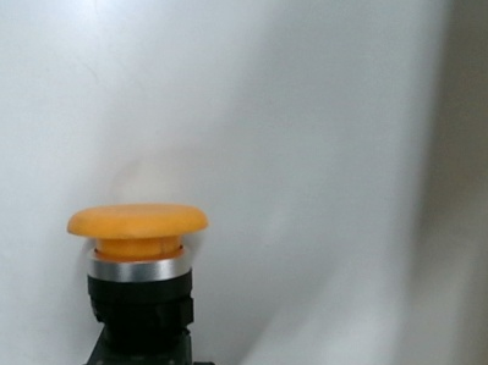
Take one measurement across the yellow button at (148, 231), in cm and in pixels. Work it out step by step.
True size: about 3.7 cm
Endpoints: (75, 234), (200, 229)
Apparent size = sqrt((200 - 75)^2 + (234 - 229)^2) = 125 px
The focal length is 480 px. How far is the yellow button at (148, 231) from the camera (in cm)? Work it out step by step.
Depth = focal length * true size / apparent size = 480 * 3.7 / 125 = 14.2 cm
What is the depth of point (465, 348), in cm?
22.4
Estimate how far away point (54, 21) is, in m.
0.193
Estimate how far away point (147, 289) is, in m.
0.132
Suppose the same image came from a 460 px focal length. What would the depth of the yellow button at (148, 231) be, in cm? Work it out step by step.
Depth = focal length * true size / apparent size = 460 * 3.7 / 125 = 13.6 cm
